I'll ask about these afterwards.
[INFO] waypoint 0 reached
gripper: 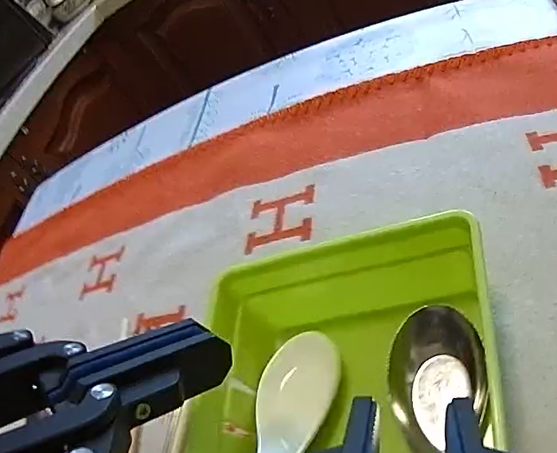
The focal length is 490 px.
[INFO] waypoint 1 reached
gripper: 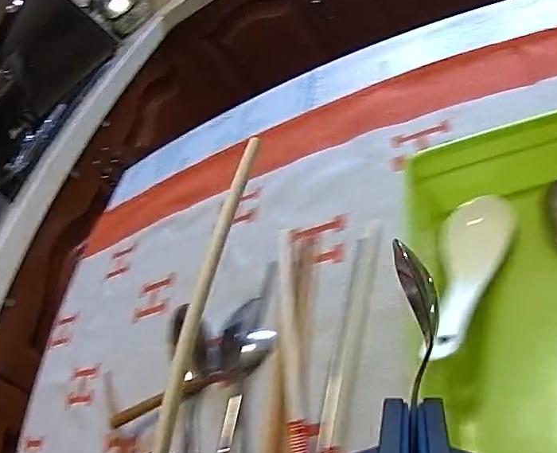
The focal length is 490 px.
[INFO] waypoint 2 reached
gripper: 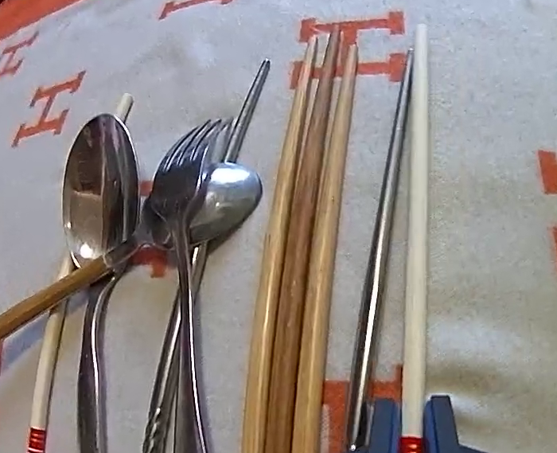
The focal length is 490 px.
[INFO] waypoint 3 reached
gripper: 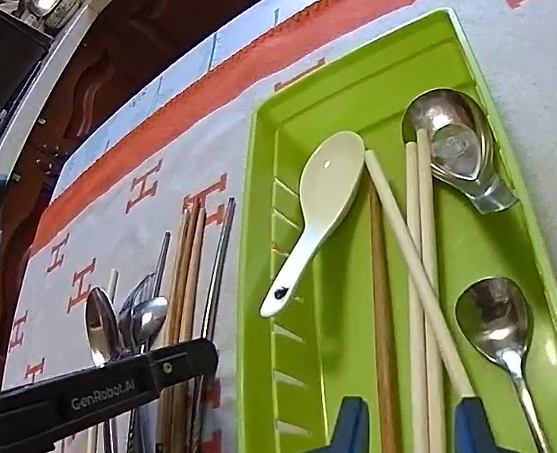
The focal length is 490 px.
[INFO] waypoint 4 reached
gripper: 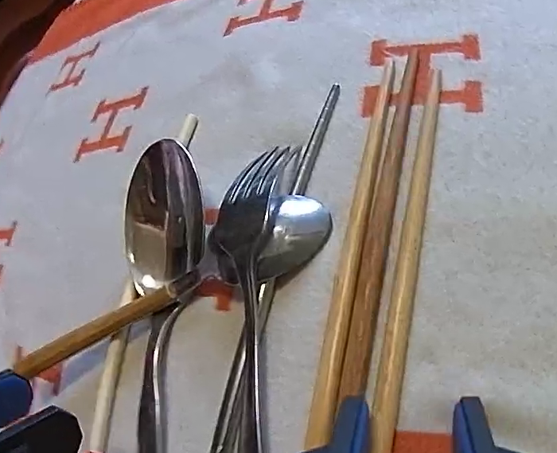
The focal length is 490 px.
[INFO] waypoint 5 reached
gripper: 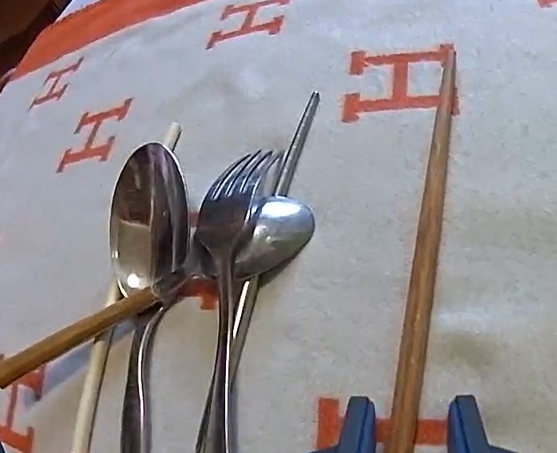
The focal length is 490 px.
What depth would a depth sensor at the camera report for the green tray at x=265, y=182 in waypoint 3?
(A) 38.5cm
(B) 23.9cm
B
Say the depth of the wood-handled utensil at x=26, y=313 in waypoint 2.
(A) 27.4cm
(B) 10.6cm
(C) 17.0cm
C
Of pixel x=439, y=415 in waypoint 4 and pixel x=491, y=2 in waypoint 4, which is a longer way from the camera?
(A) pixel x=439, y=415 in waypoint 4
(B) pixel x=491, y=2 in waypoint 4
B
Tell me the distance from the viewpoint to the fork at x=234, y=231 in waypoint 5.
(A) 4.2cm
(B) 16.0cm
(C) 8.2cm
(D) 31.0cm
B
